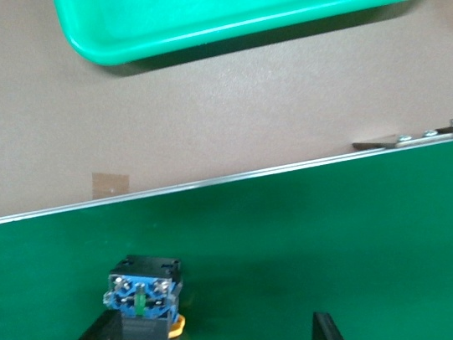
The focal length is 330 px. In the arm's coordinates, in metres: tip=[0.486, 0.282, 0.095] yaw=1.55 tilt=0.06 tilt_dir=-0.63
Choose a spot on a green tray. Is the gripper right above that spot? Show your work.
Green tray: at (110, 31)
Where the gripper would land: (224, 293)
Offset right in the picture ≈ -0.084 m
Offset up in the picture ≈ 0.168 m
Picture right, in the arm's axes = (cos(yaw), sin(yaw)) = (cos(1.55), sin(1.55)) = (0.021, 1.000)
Picture up, in the arm's axes = (-sin(yaw), cos(yaw)) = (-1.000, 0.021)
Move = offset right × picture right + offset up × picture up = -0.084 × (0.021, 1.000) + 0.168 × (-1.000, 0.021) = (-0.170, -0.080) m
Goal = tip + move = (0.486, 0.282) + (-0.170, -0.080) = (0.316, 0.202) m
Length of the move = √((-0.170)² + (-0.080)²) = 0.188 m
Lined up (within 0.02 m)? 0.188 ≥ 0.02, so no
